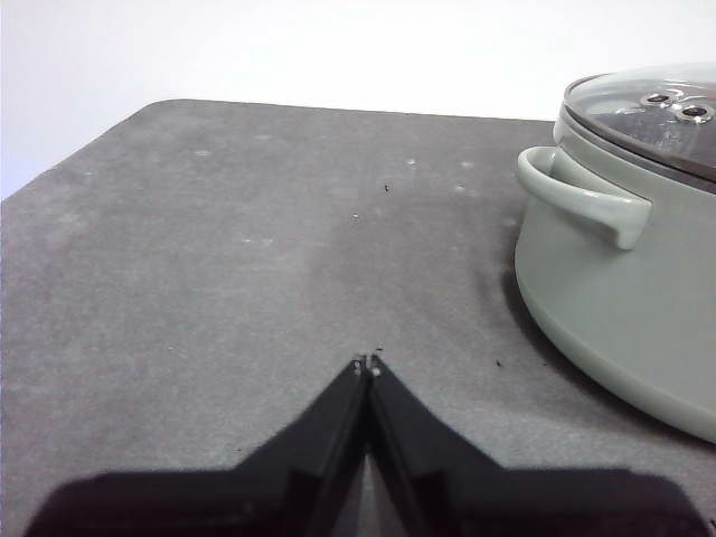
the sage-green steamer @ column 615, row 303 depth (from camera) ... 9.9 inches
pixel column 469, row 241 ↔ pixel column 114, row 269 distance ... 11.0 inches
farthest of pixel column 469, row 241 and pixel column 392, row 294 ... pixel column 469, row 241
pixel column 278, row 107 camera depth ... 29.1 inches
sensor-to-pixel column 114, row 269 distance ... 14.8 inches
